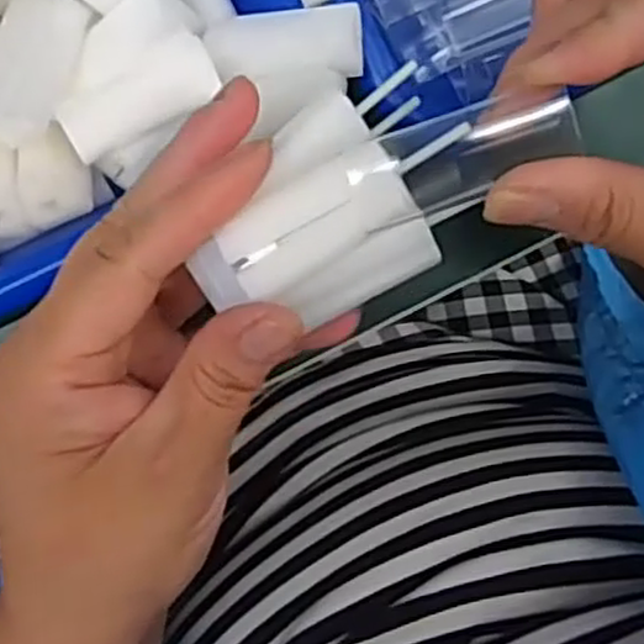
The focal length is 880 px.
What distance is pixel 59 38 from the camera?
0.246m

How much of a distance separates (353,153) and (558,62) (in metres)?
0.050

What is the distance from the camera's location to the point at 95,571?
0.210 m

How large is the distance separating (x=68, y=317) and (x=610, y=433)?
19.9 centimetres

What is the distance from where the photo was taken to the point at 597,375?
0.345 m

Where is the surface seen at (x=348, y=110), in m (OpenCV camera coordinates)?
(0.006, -0.052, 0.212)

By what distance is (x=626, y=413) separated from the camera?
0.311 meters

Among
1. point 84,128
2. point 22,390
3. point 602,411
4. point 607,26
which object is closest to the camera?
point 607,26

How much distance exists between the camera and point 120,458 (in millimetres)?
206

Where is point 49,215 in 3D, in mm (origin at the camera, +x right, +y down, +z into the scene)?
(-76, -30, 248)

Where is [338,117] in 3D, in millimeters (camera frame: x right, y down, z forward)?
(4, -50, 211)

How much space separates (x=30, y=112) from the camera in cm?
23.5

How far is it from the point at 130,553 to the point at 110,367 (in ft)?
0.142

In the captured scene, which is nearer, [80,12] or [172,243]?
[172,243]

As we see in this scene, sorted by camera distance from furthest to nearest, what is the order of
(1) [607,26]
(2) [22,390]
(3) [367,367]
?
(3) [367,367]
(2) [22,390]
(1) [607,26]

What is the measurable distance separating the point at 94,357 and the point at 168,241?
3.2cm

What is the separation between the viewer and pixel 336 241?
20.8cm

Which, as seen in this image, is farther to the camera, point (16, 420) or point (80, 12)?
point (80, 12)

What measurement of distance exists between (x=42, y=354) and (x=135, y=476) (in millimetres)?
35

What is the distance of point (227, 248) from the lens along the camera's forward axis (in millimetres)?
210

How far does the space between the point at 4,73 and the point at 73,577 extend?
13.2cm

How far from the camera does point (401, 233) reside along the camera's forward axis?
0.718 ft

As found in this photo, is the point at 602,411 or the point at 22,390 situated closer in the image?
the point at 22,390
